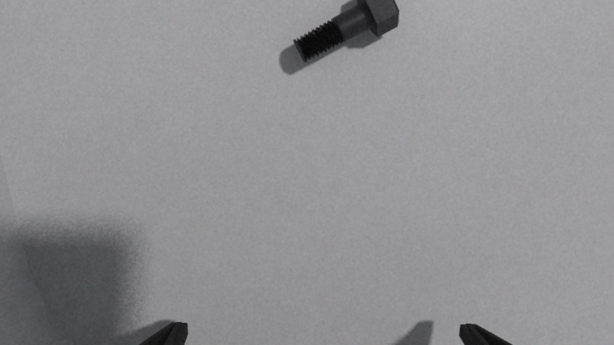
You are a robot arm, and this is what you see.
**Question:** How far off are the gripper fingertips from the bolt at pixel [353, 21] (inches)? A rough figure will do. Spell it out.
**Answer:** four inches

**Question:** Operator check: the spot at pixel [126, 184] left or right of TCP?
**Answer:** left

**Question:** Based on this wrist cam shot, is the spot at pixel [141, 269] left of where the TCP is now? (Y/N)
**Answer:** Y

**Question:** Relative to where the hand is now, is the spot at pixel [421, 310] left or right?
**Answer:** right

